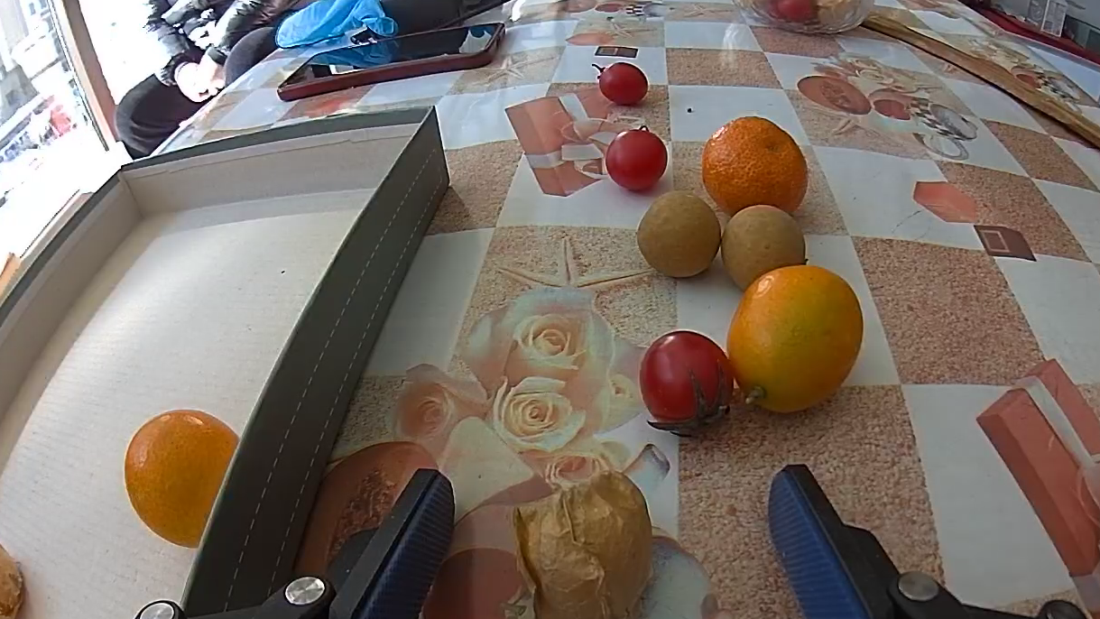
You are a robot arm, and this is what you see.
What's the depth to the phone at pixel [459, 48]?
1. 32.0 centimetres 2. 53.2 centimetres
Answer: 1
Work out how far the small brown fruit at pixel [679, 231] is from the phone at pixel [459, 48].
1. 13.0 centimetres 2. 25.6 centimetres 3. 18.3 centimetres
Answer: 2
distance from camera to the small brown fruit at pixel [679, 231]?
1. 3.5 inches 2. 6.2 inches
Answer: 2
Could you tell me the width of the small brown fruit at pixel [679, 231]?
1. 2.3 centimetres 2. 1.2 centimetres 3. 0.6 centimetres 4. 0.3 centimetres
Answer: 1
